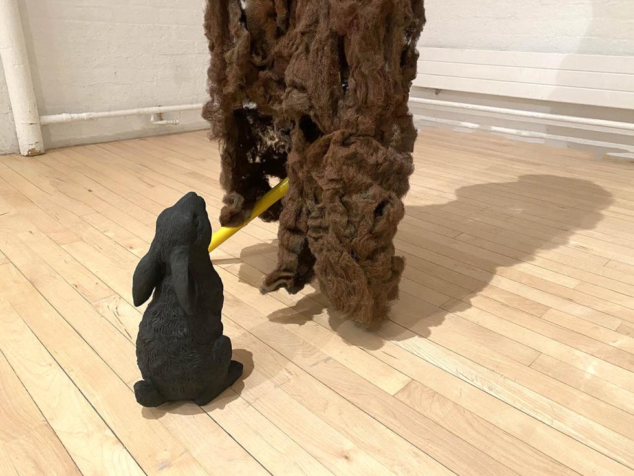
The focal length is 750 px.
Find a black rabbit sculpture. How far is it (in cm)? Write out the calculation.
Location: (180, 312)
Edges: (180, 199), (182, 399)
Span in pixels = sqrt((182 - 180)**2 + (399 - 199)**2) = 200 px
True span ~ 27.9 cm
Distance = focal length * true span / span in pixels = 750 * 27.9 / 200 = 104.6 cm
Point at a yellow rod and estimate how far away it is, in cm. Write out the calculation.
Location: (254, 214)
Edges: (209, 247), (288, 183)
Span in pixels = sqrt((288 - 209)**2 + (247 - 183)**2) = 102 px
True span ~ 18.7 cm
Distance = focal length * true span / span in pixels = 750 * 18.7 / 102 = 137.5 cm
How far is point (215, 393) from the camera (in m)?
1.102
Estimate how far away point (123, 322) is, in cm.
127.5
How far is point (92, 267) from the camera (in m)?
1.454
